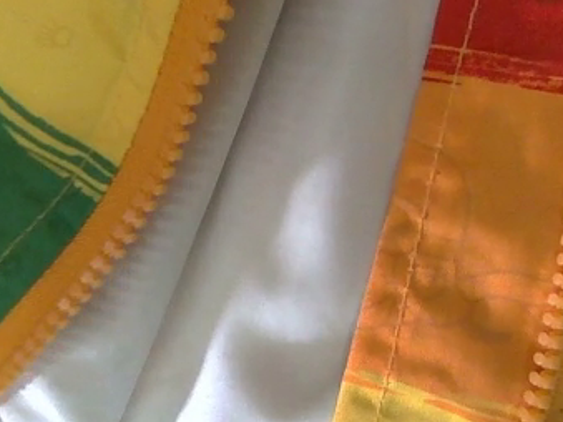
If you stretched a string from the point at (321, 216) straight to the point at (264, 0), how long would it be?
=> Close to 0.041 metres.
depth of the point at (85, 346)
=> That's 0.132 metres.
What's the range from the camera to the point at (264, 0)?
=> It's 0.122 metres away.
